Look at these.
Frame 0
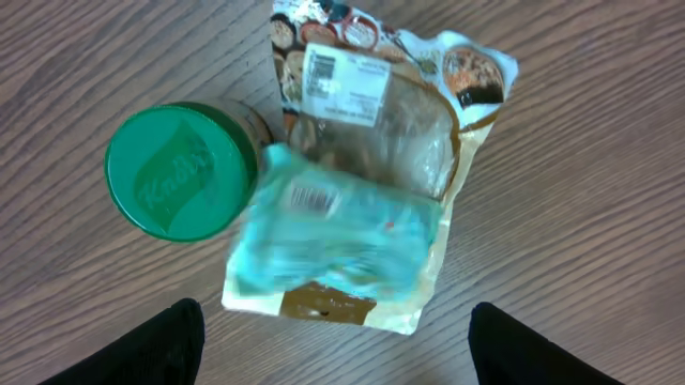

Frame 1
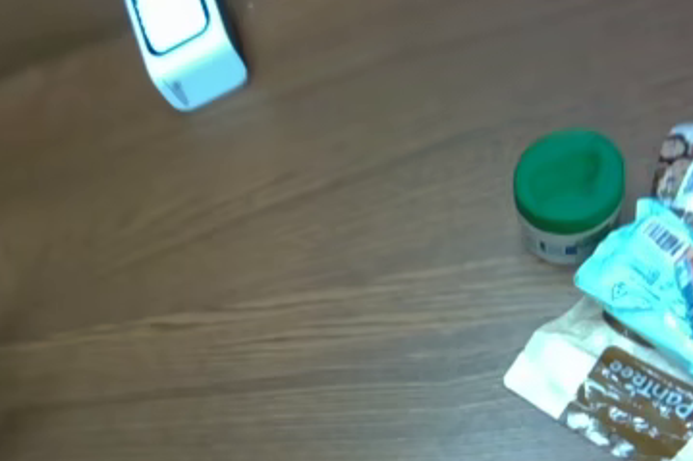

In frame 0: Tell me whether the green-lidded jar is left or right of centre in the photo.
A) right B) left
B
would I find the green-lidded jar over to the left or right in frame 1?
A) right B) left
A
